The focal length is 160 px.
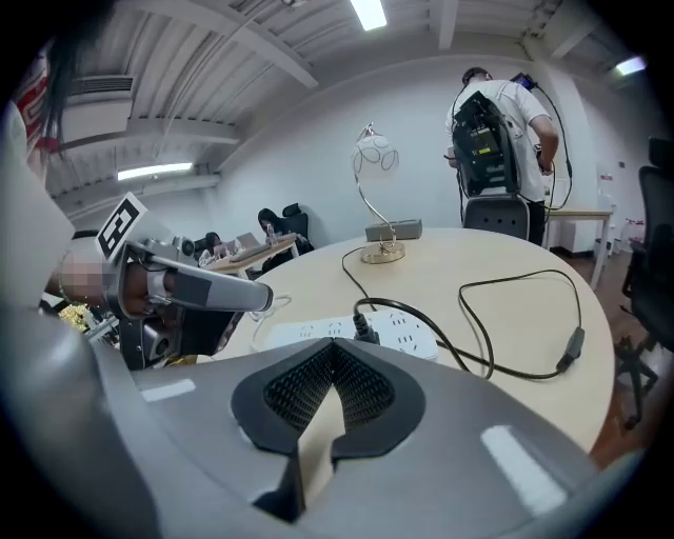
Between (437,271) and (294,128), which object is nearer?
(437,271)

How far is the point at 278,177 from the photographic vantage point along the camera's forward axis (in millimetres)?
2038

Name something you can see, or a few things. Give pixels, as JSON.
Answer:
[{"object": "black plug", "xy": [363, 328]}]

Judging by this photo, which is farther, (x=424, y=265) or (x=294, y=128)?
(x=294, y=128)

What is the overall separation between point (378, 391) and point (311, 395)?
0.044 meters

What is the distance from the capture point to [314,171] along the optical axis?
182.1cm

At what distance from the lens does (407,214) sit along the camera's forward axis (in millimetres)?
1599

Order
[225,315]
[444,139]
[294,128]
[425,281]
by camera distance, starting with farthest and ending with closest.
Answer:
[294,128], [444,139], [425,281], [225,315]

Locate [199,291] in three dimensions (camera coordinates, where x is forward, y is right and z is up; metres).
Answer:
(0.093, -0.100, -0.018)

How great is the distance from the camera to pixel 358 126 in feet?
4.652

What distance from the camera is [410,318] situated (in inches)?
7.34

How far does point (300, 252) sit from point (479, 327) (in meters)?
1.871

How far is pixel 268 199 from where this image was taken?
2.247 m

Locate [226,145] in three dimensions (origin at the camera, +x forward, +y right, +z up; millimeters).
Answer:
(2156, -2052, 2227)

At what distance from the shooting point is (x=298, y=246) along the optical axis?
1.855m

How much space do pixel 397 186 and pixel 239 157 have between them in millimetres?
2634

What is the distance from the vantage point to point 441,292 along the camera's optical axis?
258 mm

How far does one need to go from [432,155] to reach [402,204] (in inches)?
23.55
